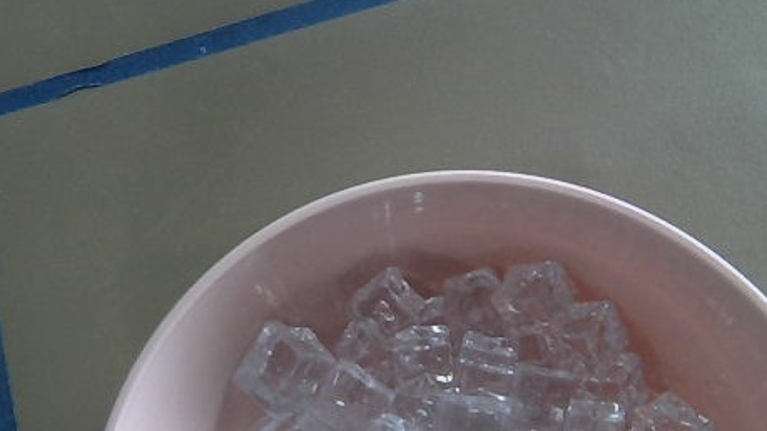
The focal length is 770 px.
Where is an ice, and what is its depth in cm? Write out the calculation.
Location: (284, 365)
Edges: (260, 400), (309, 330)
Size in pixels = √((309 − 260)² + (400 − 330)²) = 85 px
Actual size ≈ 2.9 cm
Depth = focal length × actual size / size in pixels = 770 × 2.9 / 85 = 26.3 cm
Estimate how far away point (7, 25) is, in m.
0.336
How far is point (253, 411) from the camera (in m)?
0.265
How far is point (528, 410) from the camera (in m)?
0.252
